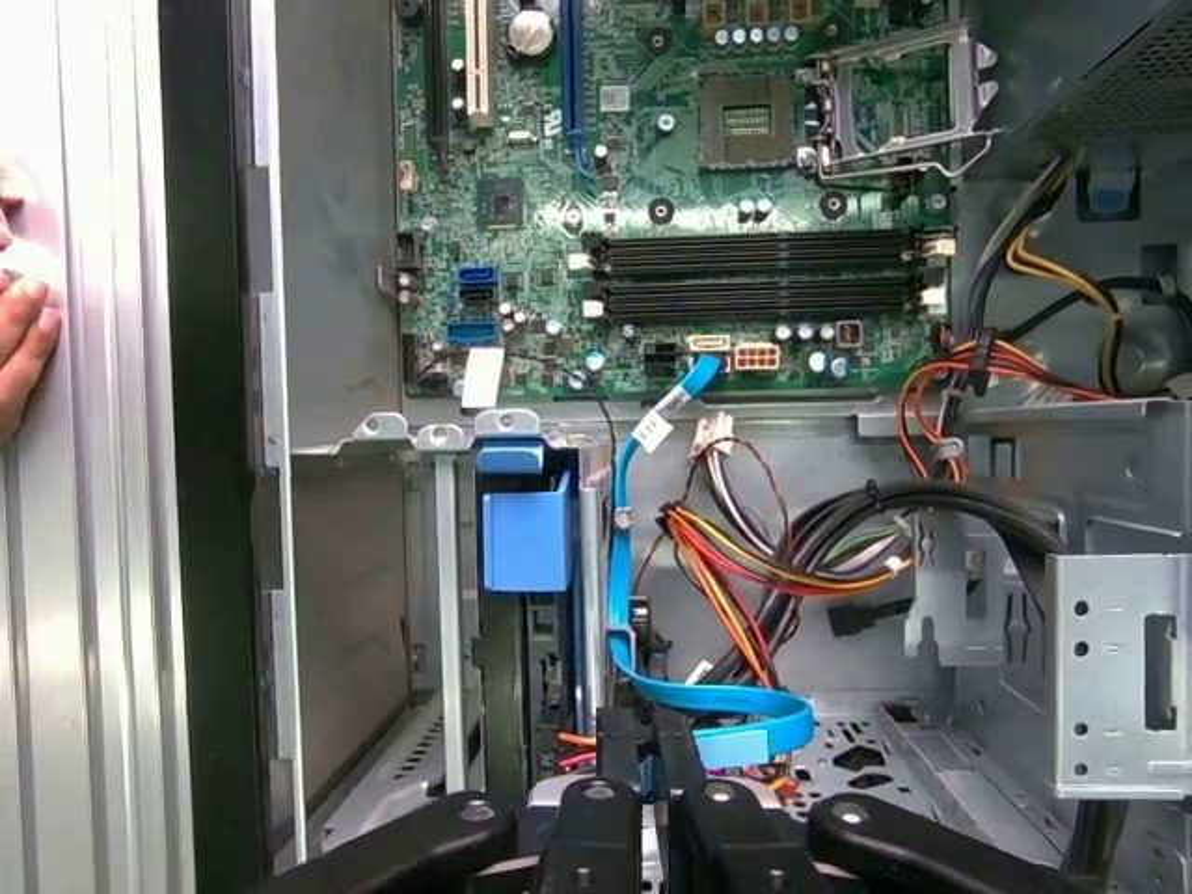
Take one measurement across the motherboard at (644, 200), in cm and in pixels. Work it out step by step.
Physical size ≈ 24.4 cm
Edges: (399, 200), (952, 200)
Size in pixels = 952 − 399 = 553 px
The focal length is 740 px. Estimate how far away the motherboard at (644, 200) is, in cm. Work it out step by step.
Depth = focal length × physical size / size in pixels = 740 × 24.4 / 553 = 32.7 cm
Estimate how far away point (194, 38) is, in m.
0.18
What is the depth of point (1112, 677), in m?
0.18
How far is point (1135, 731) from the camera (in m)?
0.18
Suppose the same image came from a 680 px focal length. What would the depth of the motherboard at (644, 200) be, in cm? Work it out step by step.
Depth = focal length × physical size / size in pixels = 680 × 24.4 / 553 = 30.0 cm
